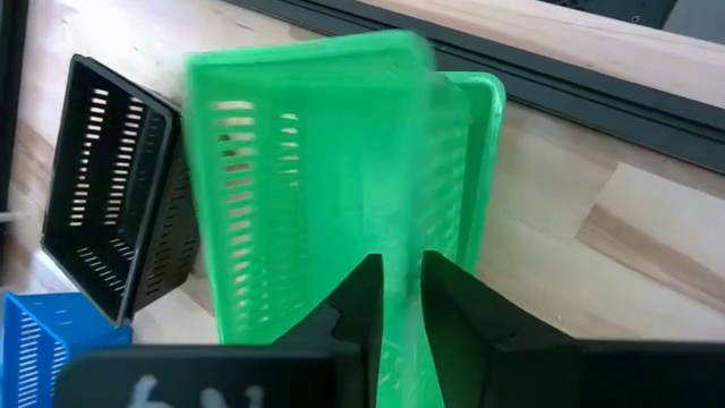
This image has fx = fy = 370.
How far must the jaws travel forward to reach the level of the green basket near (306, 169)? 0.095 meters
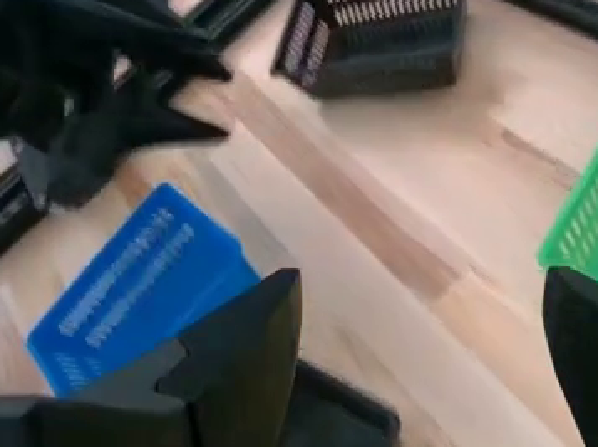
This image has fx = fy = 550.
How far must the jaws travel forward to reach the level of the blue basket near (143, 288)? 0.297 meters
